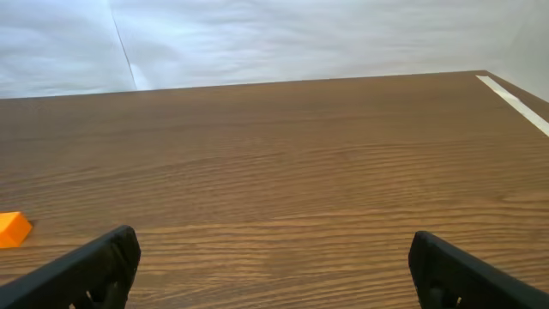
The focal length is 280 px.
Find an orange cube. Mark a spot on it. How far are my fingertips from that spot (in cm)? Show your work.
Where the fingertips would meet: pixel (274, 243), depth ~ 9.9 cm
Orange cube: pixel (15, 227), depth ~ 29.5 cm
Ahead = object depth - fingertip depth = 29.5 - 9.9 = 19.6 cm
Right of the fingertips ~ -27.2 cm
Down from the fingertips ~ 4.3 cm
Total distance = sqrt(ahead**2 + right**2 + down**2) = sqrt(19.6**2 + (-27.2)**2 + 4.3**2) = 33.8 cm
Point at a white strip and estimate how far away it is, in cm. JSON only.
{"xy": [536, 120], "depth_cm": 47.8}
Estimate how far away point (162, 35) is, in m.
0.547
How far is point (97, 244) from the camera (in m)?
0.080
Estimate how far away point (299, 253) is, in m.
0.282
